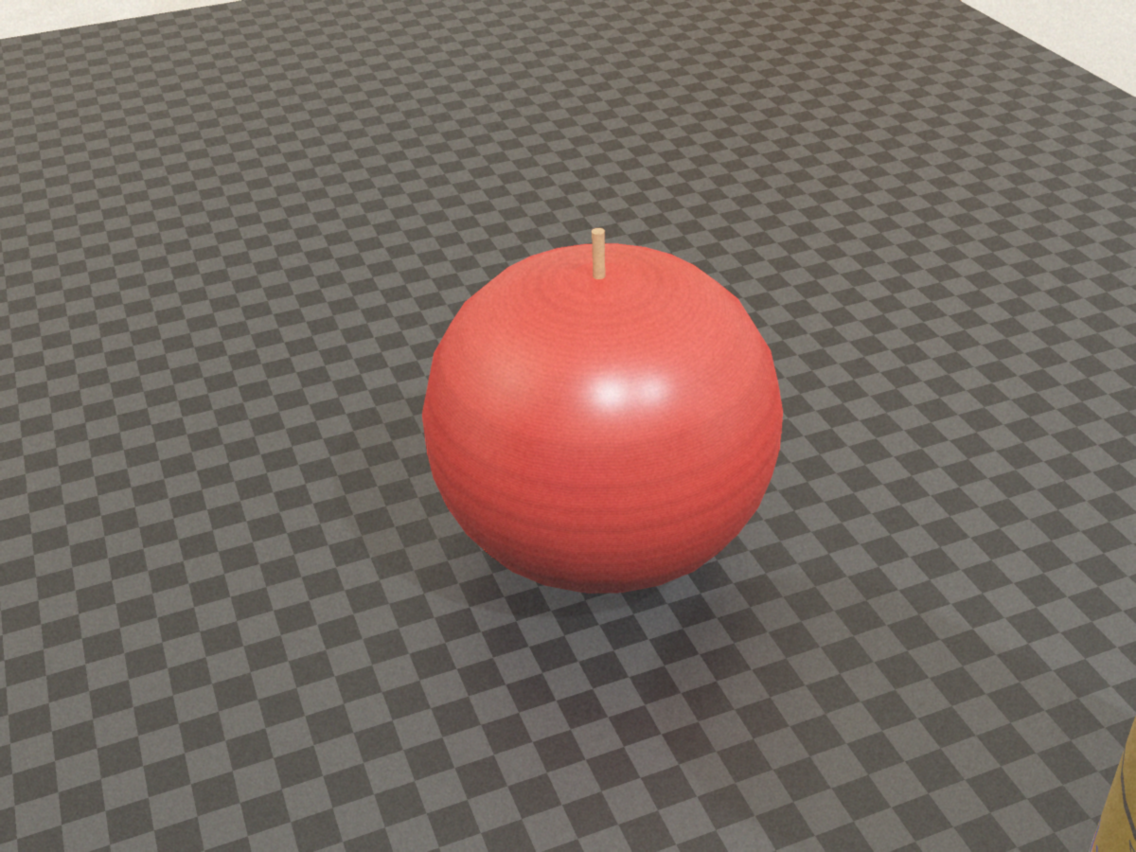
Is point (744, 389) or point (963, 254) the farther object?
point (963, 254)

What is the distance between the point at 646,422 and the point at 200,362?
17.1 centimetres

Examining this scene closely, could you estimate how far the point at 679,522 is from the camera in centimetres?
25.9

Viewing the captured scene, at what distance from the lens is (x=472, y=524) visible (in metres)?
0.272

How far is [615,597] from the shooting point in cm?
29.4

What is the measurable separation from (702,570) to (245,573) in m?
0.104

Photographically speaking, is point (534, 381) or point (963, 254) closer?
point (534, 381)

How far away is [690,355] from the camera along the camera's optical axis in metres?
0.256

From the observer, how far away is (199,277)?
1.344 ft

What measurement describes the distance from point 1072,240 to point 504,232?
0.176 metres

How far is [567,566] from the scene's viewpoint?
26.6 cm

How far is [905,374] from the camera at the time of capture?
35.8cm

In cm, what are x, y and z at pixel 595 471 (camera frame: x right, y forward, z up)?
(0.5, 25.1, -0.9)

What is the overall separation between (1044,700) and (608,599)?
0.303ft

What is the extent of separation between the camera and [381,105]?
506mm

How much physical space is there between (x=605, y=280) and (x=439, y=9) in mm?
360

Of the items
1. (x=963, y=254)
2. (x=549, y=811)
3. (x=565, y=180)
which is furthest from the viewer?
(x=565, y=180)

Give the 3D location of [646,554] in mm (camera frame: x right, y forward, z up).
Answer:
(15, 263, -25)

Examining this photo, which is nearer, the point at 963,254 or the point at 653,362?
the point at 653,362

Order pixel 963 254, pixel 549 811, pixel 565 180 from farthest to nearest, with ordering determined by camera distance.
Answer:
pixel 565 180, pixel 963 254, pixel 549 811

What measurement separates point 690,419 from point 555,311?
0.034 metres

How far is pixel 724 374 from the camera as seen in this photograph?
0.259 metres

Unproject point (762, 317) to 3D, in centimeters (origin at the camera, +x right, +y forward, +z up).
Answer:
(5.6, 38.2, 3.1)
